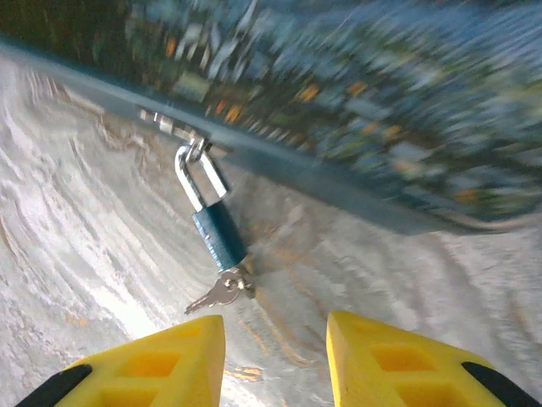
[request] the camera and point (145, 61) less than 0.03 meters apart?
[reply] no
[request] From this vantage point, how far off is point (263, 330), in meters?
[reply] Approximately 0.139 meters.
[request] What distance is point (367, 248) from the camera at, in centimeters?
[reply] Estimated at 13.7 centimeters.
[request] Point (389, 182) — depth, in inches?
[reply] Somewhere near 2.6 inches.
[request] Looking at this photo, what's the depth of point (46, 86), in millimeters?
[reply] I'd estimate 176 millimeters.
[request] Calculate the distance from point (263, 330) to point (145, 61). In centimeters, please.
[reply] Just about 11.0 centimeters.
